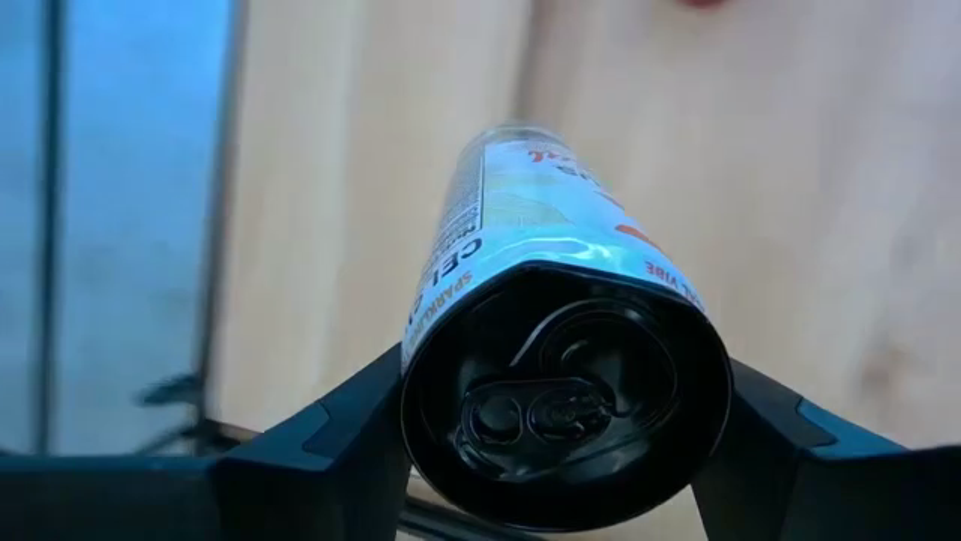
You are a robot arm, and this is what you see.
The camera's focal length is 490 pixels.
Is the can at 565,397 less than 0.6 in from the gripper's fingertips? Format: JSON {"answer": false}
